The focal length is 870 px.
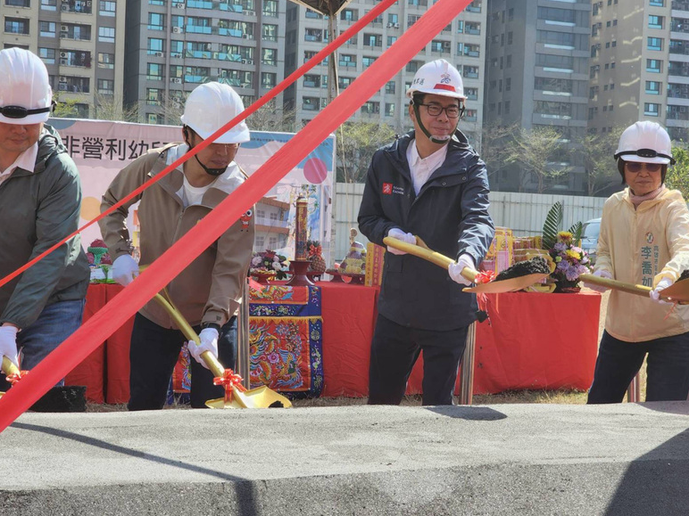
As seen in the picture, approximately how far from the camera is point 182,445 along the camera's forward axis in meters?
1.54

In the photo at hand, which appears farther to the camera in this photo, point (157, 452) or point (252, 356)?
point (252, 356)

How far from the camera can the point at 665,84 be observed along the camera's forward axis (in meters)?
57.2

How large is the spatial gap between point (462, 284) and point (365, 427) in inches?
46.1

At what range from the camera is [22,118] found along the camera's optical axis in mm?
2543

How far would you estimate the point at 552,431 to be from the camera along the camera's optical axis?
1800 mm

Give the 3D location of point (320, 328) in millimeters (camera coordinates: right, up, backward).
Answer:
(-149, -445, -5464)

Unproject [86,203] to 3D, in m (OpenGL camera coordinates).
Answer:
(-2.20, 0.46, -7.37)

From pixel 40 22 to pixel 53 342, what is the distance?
4927 centimetres

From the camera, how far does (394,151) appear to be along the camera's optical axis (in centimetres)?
303

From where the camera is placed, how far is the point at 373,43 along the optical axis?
54.8m

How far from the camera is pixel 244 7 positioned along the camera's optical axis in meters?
52.3

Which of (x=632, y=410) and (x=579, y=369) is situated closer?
(x=632, y=410)

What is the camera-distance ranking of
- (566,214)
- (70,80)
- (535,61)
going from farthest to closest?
(535,61)
(70,80)
(566,214)

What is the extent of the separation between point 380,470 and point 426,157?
5.82 feet

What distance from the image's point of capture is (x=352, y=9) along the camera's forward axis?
176 feet

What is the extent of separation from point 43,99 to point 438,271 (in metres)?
1.36

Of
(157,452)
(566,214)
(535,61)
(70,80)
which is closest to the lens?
(157,452)

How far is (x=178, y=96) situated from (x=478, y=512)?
46.4 m

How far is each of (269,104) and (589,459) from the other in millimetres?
40791

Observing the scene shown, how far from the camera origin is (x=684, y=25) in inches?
2287

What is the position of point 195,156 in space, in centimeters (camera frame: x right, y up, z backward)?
(-51, 34, -292)

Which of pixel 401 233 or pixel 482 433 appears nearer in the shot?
pixel 482 433
